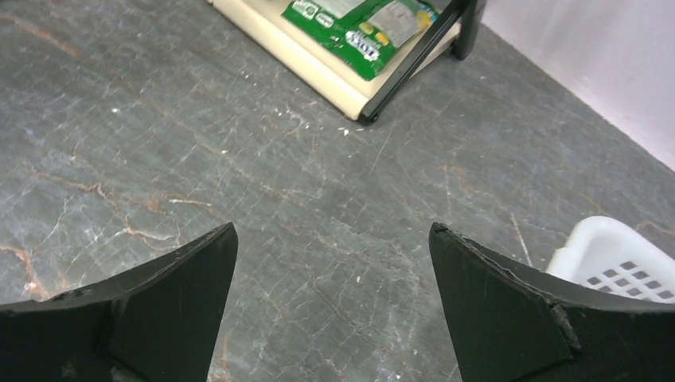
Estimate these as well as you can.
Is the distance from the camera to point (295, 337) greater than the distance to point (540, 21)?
no
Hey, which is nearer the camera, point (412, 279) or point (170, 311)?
Point (170, 311) sits closer.
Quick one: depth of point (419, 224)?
Estimated at 33.6 cm.
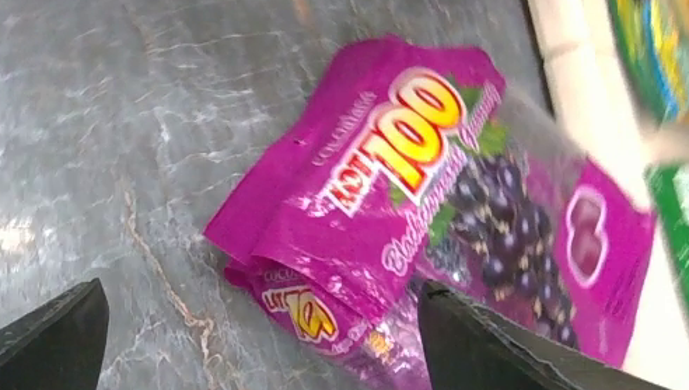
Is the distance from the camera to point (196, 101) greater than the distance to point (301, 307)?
yes
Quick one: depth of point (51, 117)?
Estimated at 21.4 cm.
